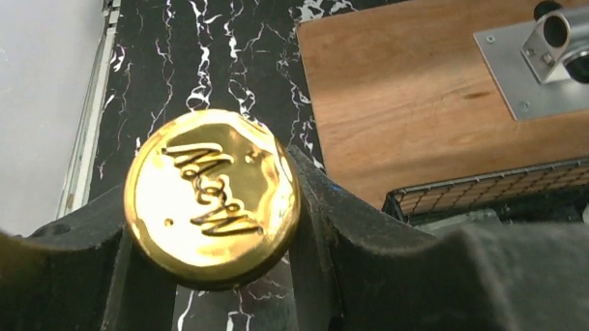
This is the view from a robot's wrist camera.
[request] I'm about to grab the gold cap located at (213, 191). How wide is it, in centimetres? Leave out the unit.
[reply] 3
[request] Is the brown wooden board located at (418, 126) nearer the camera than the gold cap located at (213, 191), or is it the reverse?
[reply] gold cap
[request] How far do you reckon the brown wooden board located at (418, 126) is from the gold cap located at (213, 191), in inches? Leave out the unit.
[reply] 13
